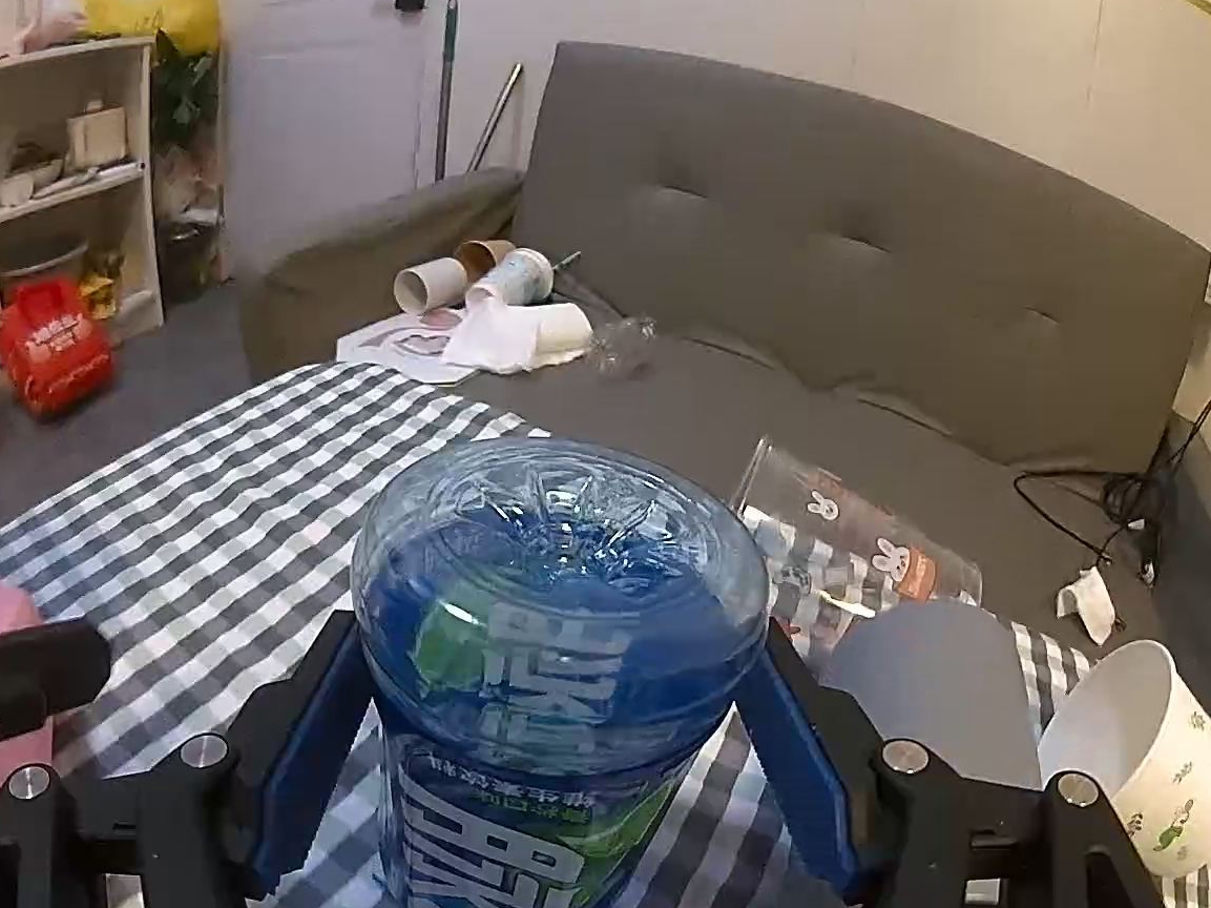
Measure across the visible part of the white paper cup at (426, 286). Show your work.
Real size ≈ 12.0 cm
Endpoints: (394, 297), (468, 273)
Size in pixels = √((468 − 394)² + (297 − 273)²) = 78 px
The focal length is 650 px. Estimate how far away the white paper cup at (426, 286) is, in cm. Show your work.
Distance = focal length × real size ÷ size in pixels = 650 × 12.0 ÷ 78 = 100.0 cm
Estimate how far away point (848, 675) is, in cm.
16.2
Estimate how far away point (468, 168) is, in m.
1.157
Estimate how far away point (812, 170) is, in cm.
84.4
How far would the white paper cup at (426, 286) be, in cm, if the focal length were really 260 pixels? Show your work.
Distance = focal length × real size ÷ size in pixels = 260 × 12.0 ÷ 78 = 40.0 cm
